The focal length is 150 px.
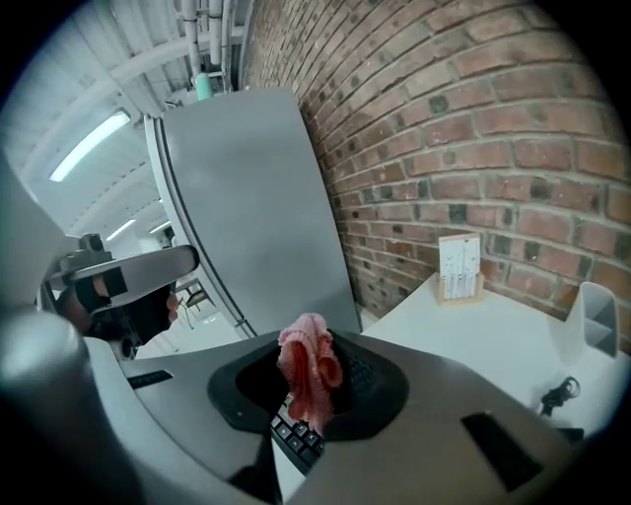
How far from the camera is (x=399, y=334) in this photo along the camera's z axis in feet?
0.78

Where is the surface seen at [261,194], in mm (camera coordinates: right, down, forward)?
(-168, -204, 455)

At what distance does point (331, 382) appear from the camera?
0.245ft

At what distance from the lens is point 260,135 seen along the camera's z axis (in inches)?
15.87

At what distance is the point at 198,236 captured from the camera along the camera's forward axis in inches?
15.65

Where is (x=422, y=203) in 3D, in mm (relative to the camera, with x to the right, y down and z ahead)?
(274, -132, 310)

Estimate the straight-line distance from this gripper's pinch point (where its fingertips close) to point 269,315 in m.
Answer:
0.51

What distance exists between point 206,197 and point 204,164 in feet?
0.35

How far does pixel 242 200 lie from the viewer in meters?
0.43

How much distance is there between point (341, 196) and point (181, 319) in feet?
8.82

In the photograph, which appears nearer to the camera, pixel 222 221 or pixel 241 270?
pixel 222 221

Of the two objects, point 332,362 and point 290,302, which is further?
point 290,302

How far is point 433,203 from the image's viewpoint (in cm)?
28.5

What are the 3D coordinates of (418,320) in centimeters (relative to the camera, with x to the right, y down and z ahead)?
(21.1, 12.7, 24.6)

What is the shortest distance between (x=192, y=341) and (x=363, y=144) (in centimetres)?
241.0

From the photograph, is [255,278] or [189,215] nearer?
[189,215]

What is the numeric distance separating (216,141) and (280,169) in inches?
9.12

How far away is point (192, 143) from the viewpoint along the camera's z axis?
0.32 metres

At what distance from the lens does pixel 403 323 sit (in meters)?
0.26

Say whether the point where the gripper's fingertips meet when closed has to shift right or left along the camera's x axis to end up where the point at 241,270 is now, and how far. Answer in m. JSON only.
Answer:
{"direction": "left", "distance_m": 0.239}

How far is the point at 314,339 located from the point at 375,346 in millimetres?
37

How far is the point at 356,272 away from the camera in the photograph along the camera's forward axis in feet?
2.44

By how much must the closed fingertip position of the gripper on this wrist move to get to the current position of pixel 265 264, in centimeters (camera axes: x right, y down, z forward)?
(-15.9, -2.3, 40.5)

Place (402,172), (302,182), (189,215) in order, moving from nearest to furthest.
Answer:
(402,172), (189,215), (302,182)

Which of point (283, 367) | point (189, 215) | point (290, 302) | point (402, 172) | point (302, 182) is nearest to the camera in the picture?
point (283, 367)

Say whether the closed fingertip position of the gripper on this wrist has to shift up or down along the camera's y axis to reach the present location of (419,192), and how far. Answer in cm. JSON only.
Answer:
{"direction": "up", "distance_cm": 21.0}

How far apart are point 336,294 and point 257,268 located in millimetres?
375
